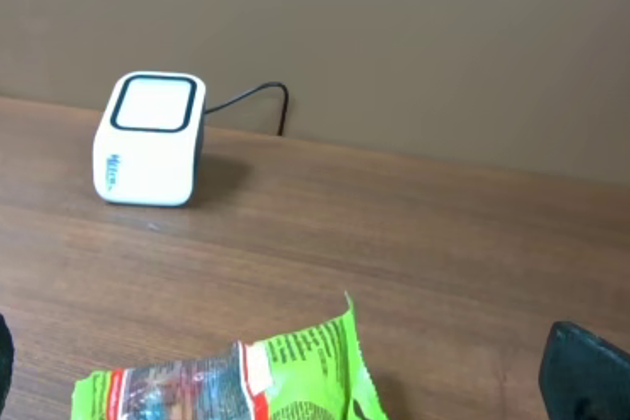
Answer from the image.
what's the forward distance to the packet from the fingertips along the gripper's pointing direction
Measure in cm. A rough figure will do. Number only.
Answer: 12
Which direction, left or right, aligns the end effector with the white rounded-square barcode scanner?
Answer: left
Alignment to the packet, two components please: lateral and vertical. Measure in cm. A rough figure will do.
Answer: left: 0, then down: 15
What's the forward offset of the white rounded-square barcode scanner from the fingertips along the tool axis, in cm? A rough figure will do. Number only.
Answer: 37
